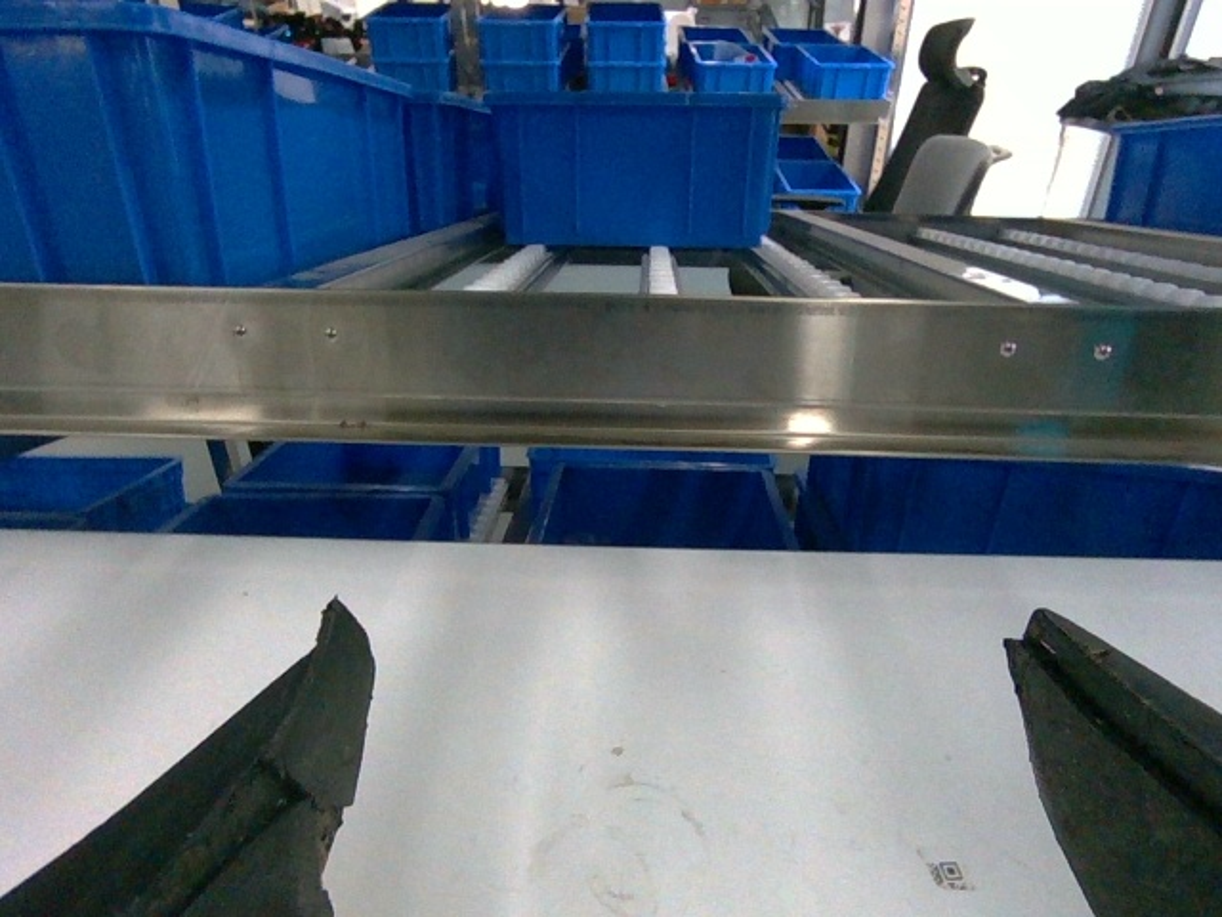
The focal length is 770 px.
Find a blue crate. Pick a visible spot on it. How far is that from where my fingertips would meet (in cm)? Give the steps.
Where the fingertips would meet: pixel (693, 650), depth ≈ 10.0 cm
Blue crate: pixel (575, 191), depth ≈ 89.4 cm
Ahead = object depth - fingertip depth = 89.4 - 10.0 = 79.4 cm
Right of the fingertips ≈ -6.8 cm
Down from the fingertips ≈ -35.4 cm
Distance = √(ahead² + right² + down²) = √(79.4² + (-6.8)² + (-35.4)²) = 87.2 cm
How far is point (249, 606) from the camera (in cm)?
49.7
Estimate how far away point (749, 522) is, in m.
1.169
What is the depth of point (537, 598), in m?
0.508
